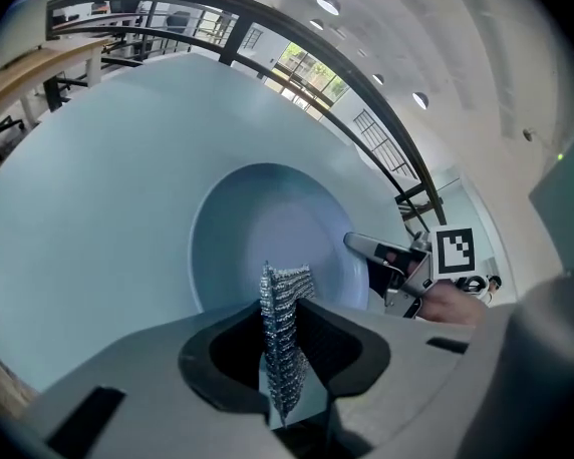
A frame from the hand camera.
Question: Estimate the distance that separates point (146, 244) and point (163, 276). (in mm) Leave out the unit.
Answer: 33

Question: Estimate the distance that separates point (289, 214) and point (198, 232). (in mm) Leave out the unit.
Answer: 129

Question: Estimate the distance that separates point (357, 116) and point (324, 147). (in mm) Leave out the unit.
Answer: 7462

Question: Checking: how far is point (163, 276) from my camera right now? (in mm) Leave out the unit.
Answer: 102

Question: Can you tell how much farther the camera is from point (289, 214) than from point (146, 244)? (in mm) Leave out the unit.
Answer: 111

